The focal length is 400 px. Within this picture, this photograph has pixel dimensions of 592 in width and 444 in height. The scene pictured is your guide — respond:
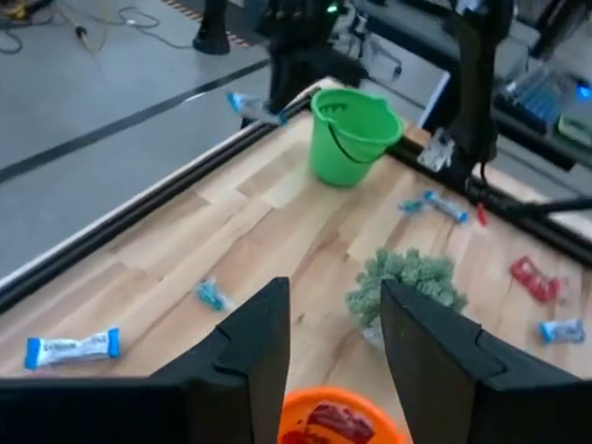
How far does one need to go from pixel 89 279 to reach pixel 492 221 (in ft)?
2.415

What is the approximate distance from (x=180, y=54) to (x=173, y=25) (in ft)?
1.416

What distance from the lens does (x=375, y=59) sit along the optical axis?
3359mm

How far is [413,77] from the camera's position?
10.918 feet

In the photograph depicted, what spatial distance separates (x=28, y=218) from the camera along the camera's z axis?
4.986ft

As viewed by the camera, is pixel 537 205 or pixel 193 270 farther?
pixel 537 205

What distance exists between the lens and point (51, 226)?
152.0cm

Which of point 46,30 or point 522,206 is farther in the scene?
point 46,30

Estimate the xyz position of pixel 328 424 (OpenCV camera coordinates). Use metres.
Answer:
(0.031, 0.191, 0.372)

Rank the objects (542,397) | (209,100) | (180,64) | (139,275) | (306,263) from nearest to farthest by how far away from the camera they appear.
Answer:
(542,397) → (139,275) → (306,263) → (209,100) → (180,64)

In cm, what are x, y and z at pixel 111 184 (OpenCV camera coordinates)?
(-80.0, -16.3, 174.0)

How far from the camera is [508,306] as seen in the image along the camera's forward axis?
0.659 meters

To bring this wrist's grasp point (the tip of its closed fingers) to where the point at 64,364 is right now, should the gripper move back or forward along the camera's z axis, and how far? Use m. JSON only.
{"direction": "forward", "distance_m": 0.326}

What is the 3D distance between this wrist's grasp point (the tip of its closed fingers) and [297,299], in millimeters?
467

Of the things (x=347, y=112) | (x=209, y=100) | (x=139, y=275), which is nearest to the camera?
(x=139, y=275)

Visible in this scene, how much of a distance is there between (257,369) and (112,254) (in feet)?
1.769

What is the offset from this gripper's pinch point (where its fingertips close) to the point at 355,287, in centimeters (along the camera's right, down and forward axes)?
(8.0, 8.0, 49.7)

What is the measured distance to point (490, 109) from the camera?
69.1cm

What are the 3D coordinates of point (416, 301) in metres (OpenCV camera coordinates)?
(0.027, 0.018, 0.089)

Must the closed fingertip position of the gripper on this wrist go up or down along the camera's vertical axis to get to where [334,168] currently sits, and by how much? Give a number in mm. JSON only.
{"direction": "up", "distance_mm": 116}

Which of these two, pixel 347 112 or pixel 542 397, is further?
pixel 347 112

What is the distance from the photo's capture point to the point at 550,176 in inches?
98.76

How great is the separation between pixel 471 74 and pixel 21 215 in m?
1.617

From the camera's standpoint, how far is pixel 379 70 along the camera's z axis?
3.229m

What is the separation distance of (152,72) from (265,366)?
2.677 m

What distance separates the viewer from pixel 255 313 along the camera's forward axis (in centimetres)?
8.1

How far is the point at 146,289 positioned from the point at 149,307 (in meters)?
0.028
